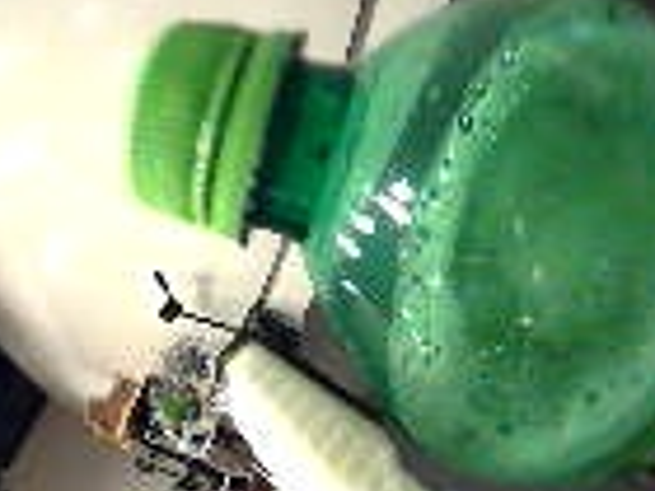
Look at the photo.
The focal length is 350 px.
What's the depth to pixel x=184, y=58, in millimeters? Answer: 35mm or so.
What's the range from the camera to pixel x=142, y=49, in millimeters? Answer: 725mm.
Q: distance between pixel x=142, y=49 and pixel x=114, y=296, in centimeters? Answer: 138.0cm
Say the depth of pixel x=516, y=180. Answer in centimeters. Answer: Estimated at 3.1cm.
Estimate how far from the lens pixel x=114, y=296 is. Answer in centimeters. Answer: Looks like 163.4cm.
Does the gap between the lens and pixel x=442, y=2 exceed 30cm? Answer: Yes
